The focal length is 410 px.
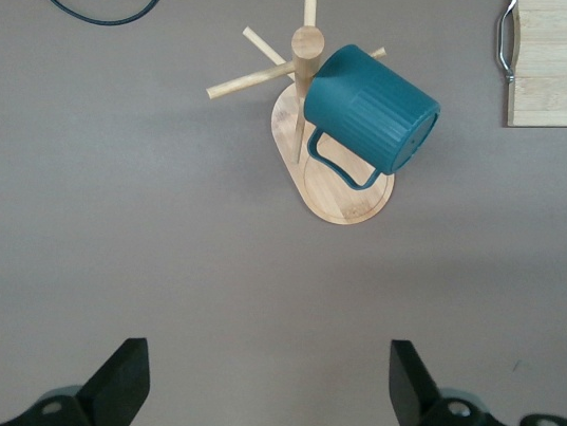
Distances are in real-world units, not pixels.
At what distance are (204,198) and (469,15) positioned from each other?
45.9 centimetres

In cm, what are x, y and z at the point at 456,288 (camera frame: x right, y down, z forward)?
(25.9, 11.2, 60.3)

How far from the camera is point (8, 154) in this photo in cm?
61.2

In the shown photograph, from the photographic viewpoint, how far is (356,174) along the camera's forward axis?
583mm

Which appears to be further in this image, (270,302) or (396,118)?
(270,302)

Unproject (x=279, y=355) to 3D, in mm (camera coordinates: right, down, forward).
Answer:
(-6, 218, 626)

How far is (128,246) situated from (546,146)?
2.070ft

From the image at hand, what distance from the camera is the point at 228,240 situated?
61.1 cm

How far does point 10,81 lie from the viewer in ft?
1.973

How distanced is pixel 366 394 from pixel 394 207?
0.291m

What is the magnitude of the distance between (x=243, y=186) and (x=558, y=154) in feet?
1.506

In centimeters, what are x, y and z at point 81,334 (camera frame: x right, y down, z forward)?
(-31.0, 18.7, 63.6)

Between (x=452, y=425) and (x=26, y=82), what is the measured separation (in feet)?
2.279

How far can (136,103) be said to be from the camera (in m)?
0.597

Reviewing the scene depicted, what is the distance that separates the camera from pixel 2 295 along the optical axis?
63.4 centimetres

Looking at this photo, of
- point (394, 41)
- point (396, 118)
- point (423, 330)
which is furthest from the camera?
point (423, 330)

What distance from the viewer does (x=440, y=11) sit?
0.565m

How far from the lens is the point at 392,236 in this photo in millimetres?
599

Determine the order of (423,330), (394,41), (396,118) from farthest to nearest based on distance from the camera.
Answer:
(423,330), (394,41), (396,118)

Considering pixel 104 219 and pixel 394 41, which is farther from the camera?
pixel 104 219

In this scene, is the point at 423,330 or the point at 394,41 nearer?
the point at 394,41

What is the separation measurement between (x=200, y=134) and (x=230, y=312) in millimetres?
268

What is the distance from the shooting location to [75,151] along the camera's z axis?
607 millimetres
